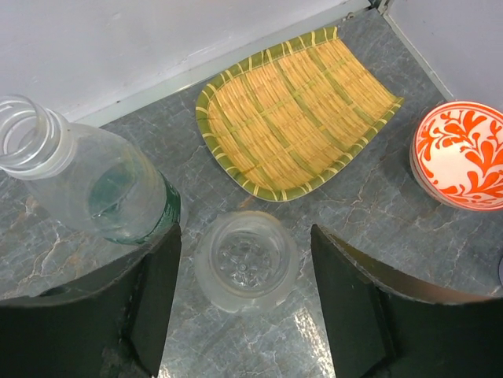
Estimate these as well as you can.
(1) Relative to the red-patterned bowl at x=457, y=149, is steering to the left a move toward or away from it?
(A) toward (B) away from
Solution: B
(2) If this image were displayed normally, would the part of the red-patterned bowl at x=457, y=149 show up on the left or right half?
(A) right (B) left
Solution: A
